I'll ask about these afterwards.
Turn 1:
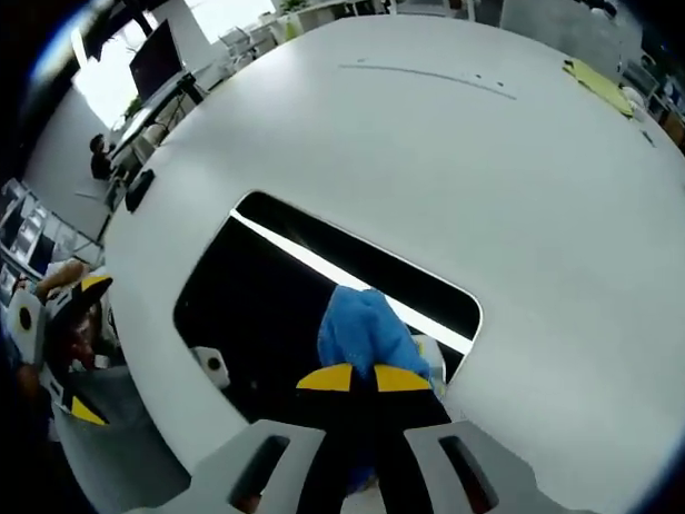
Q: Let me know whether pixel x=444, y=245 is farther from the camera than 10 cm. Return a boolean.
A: True
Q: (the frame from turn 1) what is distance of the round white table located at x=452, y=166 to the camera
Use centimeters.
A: 17.2 cm.
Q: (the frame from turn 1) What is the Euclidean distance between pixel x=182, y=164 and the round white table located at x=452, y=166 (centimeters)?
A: 42.5 cm.
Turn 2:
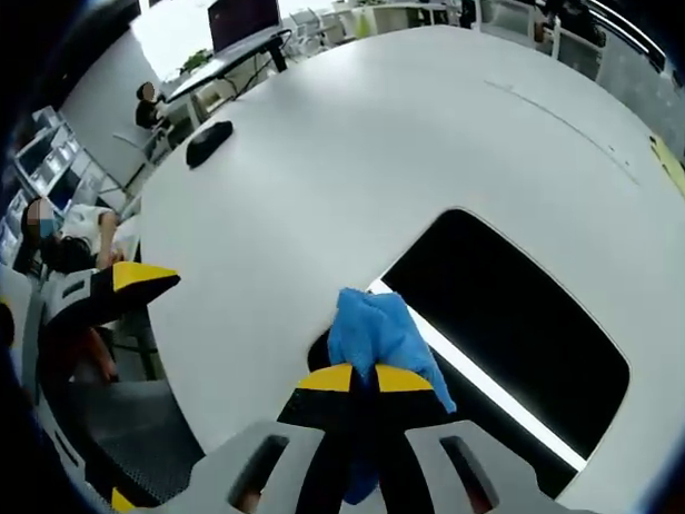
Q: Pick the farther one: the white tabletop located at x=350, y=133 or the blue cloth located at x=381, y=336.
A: The white tabletop.
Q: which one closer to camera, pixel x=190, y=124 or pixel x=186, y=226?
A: Pixel x=186, y=226.
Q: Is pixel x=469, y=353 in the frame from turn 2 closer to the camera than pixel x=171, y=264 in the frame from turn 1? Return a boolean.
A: True
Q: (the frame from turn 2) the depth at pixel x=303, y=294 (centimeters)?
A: 16.6 cm.
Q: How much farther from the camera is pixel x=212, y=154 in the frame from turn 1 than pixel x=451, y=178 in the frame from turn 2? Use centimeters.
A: 11.6 cm.
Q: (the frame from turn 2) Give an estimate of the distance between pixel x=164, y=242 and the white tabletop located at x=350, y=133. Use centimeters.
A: 27.9 cm.
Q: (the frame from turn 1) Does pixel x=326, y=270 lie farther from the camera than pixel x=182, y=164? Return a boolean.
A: False
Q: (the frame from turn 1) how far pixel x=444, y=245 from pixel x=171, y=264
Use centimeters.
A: 28.4 cm.
